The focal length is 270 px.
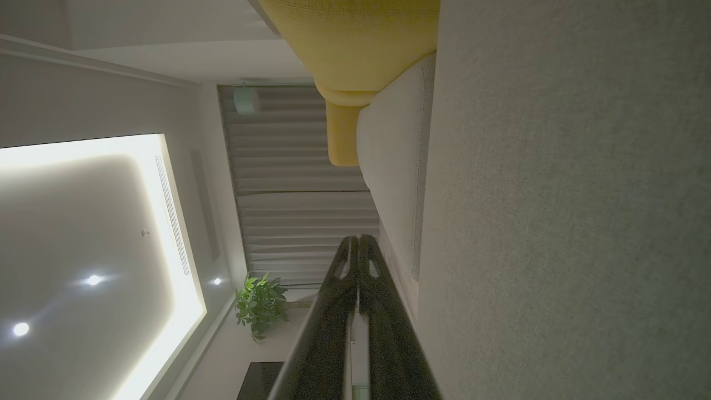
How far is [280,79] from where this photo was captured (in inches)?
123.37

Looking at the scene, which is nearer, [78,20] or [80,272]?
[78,20]

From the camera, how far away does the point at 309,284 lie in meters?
4.459

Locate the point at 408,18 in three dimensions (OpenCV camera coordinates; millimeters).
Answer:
(94, -366, 484)

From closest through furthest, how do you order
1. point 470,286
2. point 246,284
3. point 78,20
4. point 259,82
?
1. point 470,286
2. point 78,20
3. point 259,82
4. point 246,284

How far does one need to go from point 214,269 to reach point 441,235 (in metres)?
4.155

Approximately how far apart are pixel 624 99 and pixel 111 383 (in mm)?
3330

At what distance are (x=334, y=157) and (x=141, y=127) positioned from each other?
1892 mm

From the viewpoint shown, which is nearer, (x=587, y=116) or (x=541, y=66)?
(x=587, y=116)

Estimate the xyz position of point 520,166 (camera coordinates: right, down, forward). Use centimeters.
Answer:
(11.1, -3.8, 18.3)

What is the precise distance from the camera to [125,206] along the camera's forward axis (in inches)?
95.11

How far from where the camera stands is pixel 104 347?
2.163 metres

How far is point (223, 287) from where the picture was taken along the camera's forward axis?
13.377 ft

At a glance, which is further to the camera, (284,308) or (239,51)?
(284,308)

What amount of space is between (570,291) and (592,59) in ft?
0.391

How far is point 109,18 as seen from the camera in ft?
5.059

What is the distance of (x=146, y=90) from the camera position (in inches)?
103.75

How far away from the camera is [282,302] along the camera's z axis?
3745 mm

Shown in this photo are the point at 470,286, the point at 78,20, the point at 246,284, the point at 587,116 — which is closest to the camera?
the point at 587,116

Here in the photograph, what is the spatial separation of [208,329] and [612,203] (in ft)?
13.950

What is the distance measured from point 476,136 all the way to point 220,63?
2647mm

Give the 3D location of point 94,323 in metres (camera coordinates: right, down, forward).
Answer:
(-2.079, 0.802, 2.085)

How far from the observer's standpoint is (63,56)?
64.47 inches
